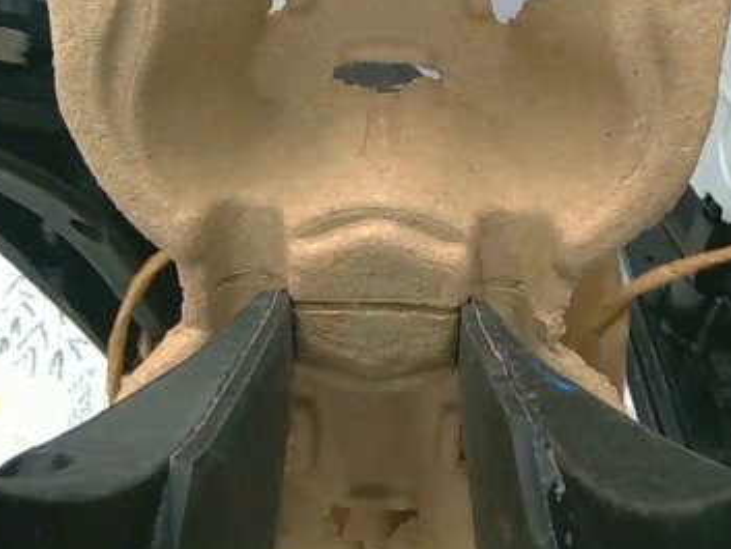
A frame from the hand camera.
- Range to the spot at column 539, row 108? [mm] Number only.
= 150
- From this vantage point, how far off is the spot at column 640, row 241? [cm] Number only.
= 54.3
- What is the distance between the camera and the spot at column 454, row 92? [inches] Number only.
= 6.3
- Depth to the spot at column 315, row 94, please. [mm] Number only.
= 159
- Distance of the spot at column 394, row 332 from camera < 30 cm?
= yes
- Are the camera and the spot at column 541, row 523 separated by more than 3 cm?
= yes
